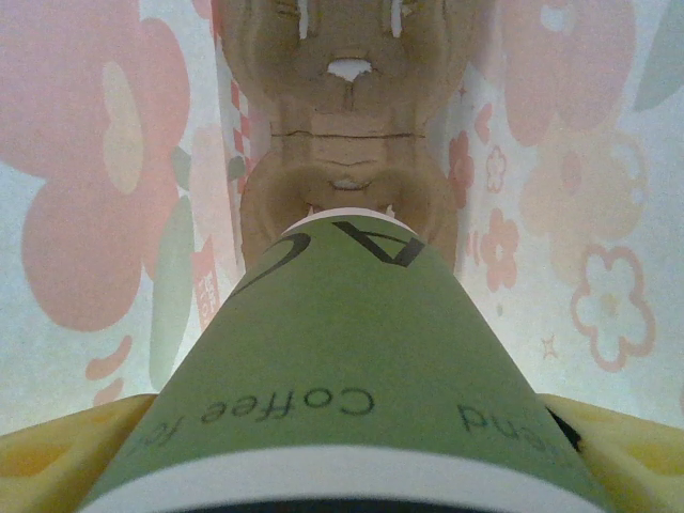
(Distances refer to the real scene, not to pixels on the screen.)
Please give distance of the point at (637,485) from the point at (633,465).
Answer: 4 mm
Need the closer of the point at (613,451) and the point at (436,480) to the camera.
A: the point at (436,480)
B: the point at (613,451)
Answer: A: the point at (436,480)
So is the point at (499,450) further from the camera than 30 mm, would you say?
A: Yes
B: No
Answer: A: Yes
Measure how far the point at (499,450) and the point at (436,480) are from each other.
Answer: 10 mm
